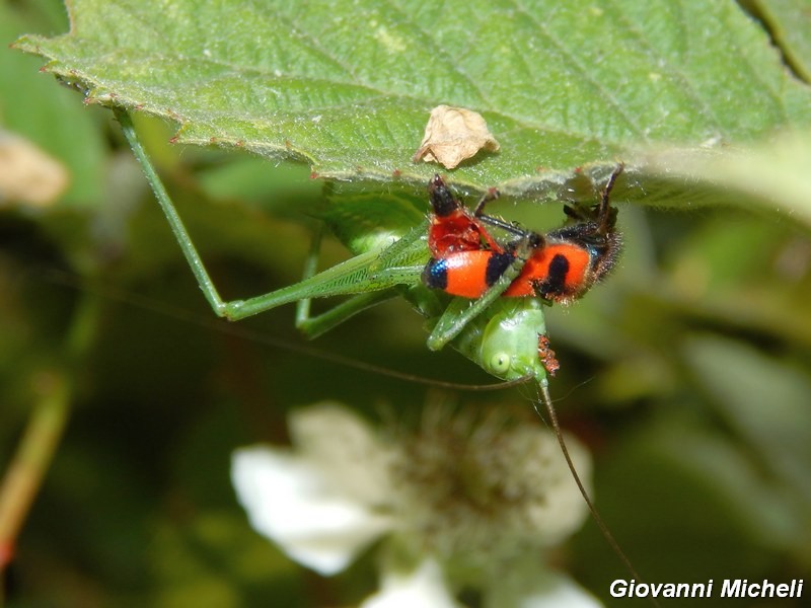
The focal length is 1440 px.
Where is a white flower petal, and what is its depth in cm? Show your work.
Location: (302, 510)
Edges: (233, 459), (361, 548)
Size in pixels = sqrt((361 - 233)**2 + (548 - 459)**2) = 156 px
True size ~ 1.3 cm
Distance = focal length * true size / size in pixels = 1440 * 1.3 / 156 = 12.0 cm
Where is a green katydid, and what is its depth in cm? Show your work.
Location: (400, 273)
Edges: (161, 208), (542, 325)
Size in pixels = sqrt((542 - 161)**2 + (325 - 208)**2) = 399 px
True size ~ 2.8 cm
Distance = focal length * true size / size in pixels = 1440 * 2.8 / 399 = 10.1 cm
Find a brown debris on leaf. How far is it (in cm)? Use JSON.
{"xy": [454, 137], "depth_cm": 8.8}
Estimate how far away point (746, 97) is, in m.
0.097
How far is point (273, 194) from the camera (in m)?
0.133
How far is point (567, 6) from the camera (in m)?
0.098
